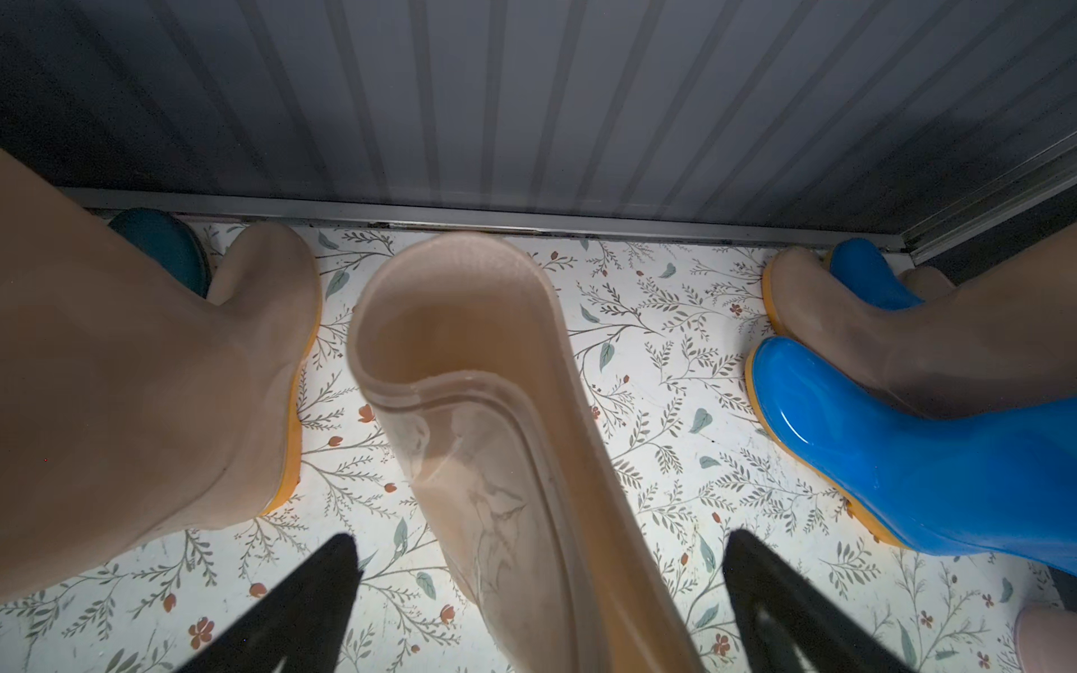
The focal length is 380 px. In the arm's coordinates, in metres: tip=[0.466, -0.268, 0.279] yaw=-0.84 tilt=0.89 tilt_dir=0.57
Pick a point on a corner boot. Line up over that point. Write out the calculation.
Corner boot: pixel (151, 424)
Spot straight below the gripper: (480, 518)
Gap right in the picture ≈ -0.172 m
Gap up in the picture ≈ 0.044 m
Picture right, in the arm's axes = (cos(yaw), sin(yaw)) = (cos(-0.84), sin(-0.84)) = (0.667, -0.745)
Picture up, in the arm's axes = (-sin(yaw), cos(yaw)) = (0.745, 0.667)
Move = gap right · picture right + gap up · picture up = -0.172 · (0.667, -0.745) + 0.044 · (0.745, 0.667) = (-0.082, 0.157) m
New position = tip + move = (0.466, -0.268) + (-0.082, 0.157) = (0.384, -0.111) m
Distance to move = √((-0.082)² + 0.157²) = 0.177 m
Lined up already (within 0.02 m)? 0.177 ≥ 0.02, so no
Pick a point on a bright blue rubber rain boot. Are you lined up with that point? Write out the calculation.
Bright blue rubber rain boot: pixel (959, 487)
Spot straight below the gripper: (480, 518)
Gap right in the picture ≈ 0.354 m
Gap up in the picture ≈ 0.021 m
Picture right, in the arm's axes = (cos(yaw), sin(yaw)) = (cos(-0.84), sin(-0.84)) = (0.667, -0.745)
Picture up, in the arm's axes = (-sin(yaw), cos(yaw)) = (0.745, 0.667)
Move = gap right · picture right + gap up · picture up = 0.354 · (0.667, -0.745) + 0.021 · (0.745, 0.667) = (0.252, -0.250) m
New position = tip + move = (0.466, -0.268) + (0.252, -0.250) = (0.718, -0.518) m
Distance to move = √(0.252² + (-0.250)²) = 0.355 m
Lined up (within 0.02 m)? 0.355 ≥ 0.02, so no
